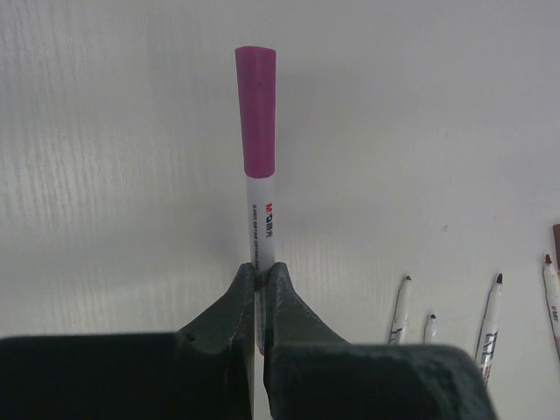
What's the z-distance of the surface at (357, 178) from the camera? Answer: 19.4 centimetres
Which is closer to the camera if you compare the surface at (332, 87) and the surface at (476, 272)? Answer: the surface at (332, 87)
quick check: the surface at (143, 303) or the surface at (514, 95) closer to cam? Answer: the surface at (143, 303)
